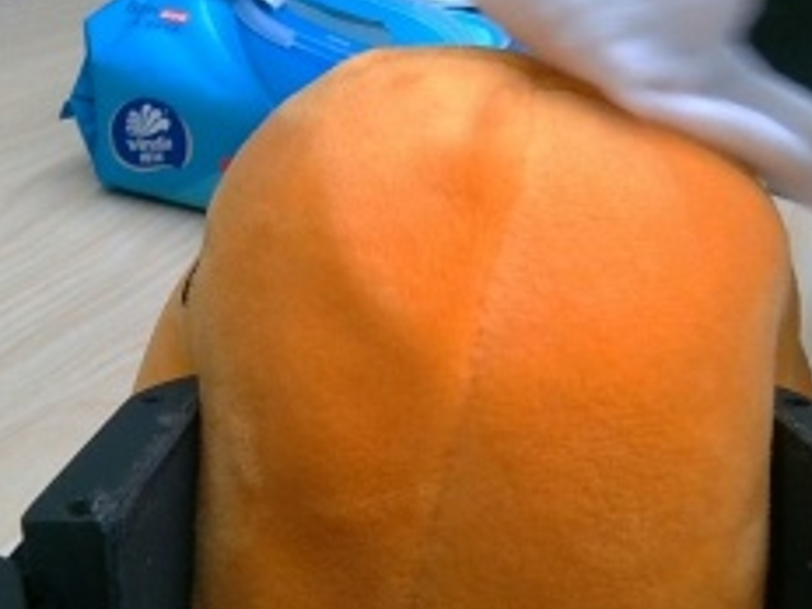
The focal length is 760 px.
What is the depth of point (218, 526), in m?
0.08
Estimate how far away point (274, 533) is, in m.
0.08
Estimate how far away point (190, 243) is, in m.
0.29
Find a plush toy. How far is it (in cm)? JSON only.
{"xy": [495, 411], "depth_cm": 7.1}
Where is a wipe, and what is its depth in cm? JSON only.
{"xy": [705, 61], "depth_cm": 9.0}
